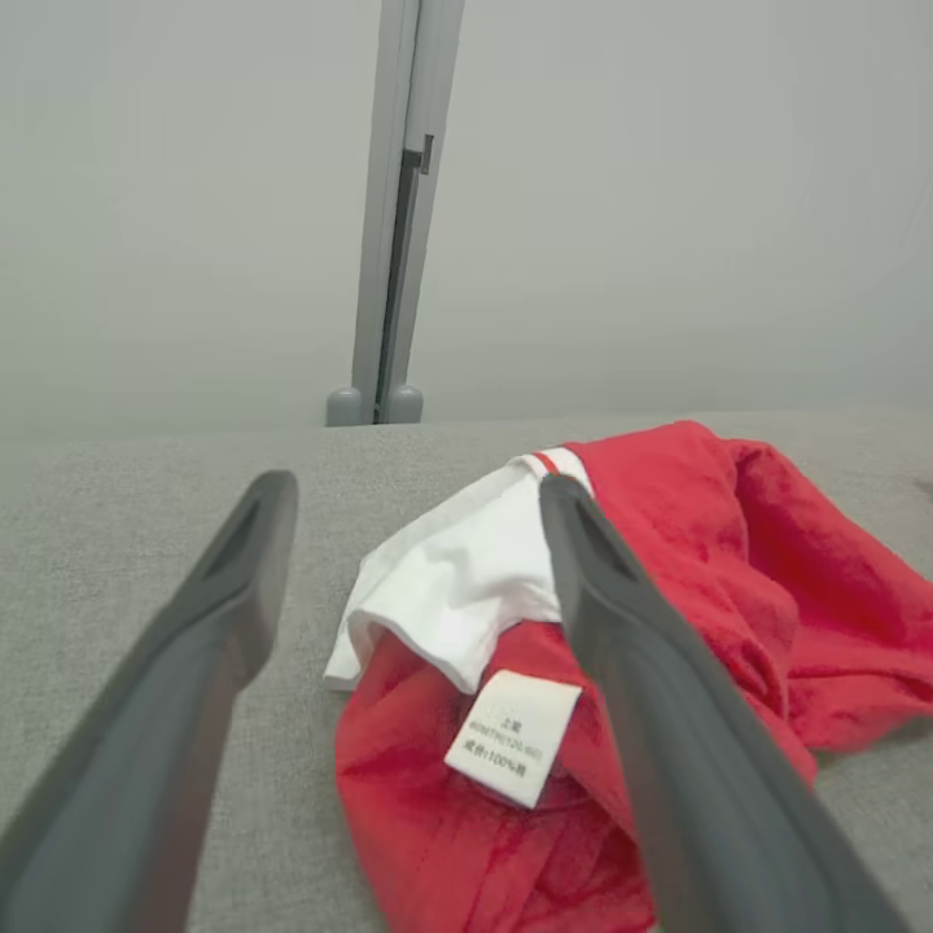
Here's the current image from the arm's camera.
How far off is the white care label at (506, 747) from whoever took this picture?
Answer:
Approximately 160 mm
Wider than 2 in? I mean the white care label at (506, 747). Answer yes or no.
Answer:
No
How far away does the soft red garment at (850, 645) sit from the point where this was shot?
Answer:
Approximately 250 mm
